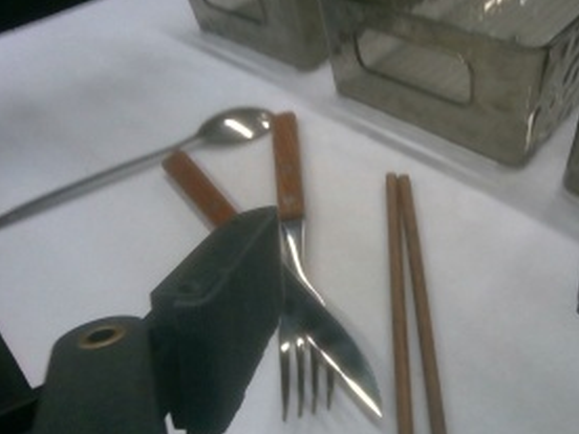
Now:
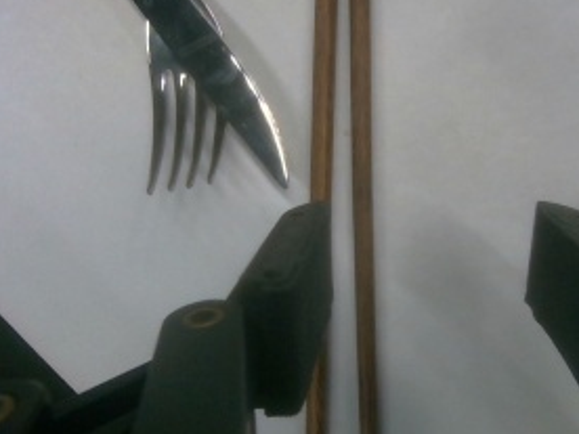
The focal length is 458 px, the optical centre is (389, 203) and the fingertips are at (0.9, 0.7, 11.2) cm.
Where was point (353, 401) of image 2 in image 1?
out of view
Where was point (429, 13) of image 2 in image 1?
[466, 290]
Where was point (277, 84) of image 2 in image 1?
[368, 345]
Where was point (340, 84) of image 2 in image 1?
[411, 340]
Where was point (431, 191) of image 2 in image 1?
[489, 414]
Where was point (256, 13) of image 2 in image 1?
[352, 300]
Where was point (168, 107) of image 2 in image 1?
[290, 364]
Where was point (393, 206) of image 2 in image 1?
[461, 427]
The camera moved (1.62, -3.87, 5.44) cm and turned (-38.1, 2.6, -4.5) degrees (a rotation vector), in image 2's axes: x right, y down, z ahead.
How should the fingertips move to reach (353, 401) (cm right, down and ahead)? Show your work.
In image 1: out of view, so can't triangulate
Estimated depth ≈ 13.3 cm
Right of the camera = (x - centre x) × depth / focal length = (353 - 389) × 13.3 / 458 = -1.0 cm
Down from the camera = (y - centre y) × depth / focal length = (401 - 203) × 13.3 / 458 = 5.7 cm
From the fingertips = (right, down, depth) - fingertips = (-1.0, 5.7, 13.3) - (0.9, 0.7, 11.2) = (-1.9, 5.0, 2.1) cm
Is that point where the fingertips would close? no
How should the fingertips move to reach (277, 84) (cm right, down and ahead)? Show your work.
In image 1: (368, 345)
Lens distortion: small
Corrected for the turn = (368, 345) rotated by (38.1, -2.6, 4.5) degrees = (347, 25)
Shift in x = 347 - 277 = 70 px
Pixels from centre = 347 - 389 = -42 px
Depth = (focal length × move right - pixels from centre × move ahead) / shift = (458 × 1.62 - (-42) × 5.44) / 70 = (741.96 - (-228.48)) / 70 = 970.44 / 70 = 13.9 cm
Right of the camera = (x - centre x) × depth / focal length = (277 - 389) × 13.9 / 458 = -3.4 cm
Down from the camera = (y - centre y) × depth / focal length = (84 - 203) × 13.9 / 458 = -3.6 cm
From the fingertips = (right, down, depth) - fingertips = (-3.4, -3.6, 13.9) - (0.9, 0.7, 11.2) = (-4.3, -4.3, 2.7) cm
Is that point where the fingertips would close? no
